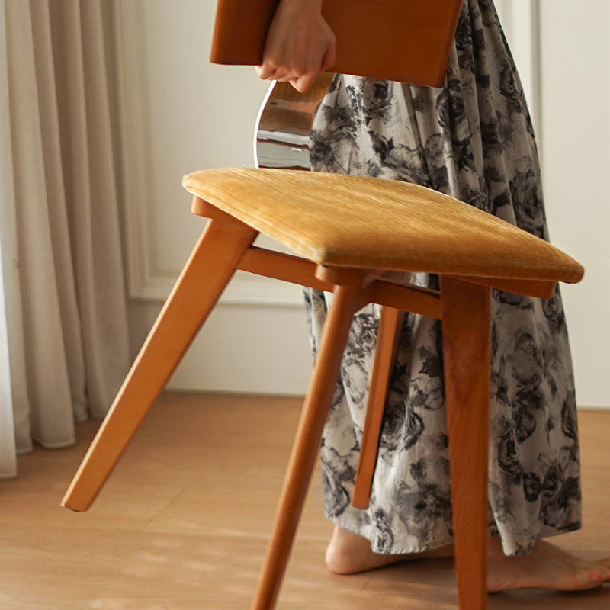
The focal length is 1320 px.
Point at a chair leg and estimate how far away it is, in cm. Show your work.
Location: (162, 352)
Edge pixels: (71, 508), (238, 222)
Span in pixels = √((238 − 71)² + (508 − 222)²) = 331 px
Actual span ≈ 39.3 cm
Depth = focal length × actual span / span in pixels = 1320 × 39.3 / 331 = 156.7 cm
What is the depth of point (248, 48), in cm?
148.7
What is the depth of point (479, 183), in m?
1.857
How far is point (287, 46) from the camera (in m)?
1.481
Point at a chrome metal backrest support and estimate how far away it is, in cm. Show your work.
Location: (287, 124)
Edge pixels: (268, 167), (325, 72)
Span in pixels = √((325 − 268)² + (167 − 72)²) = 111 px
Actual span ≈ 13.8 cm
Depth = focal length × actual span / span in pixels = 1320 × 13.8 / 111 = 164.1 cm
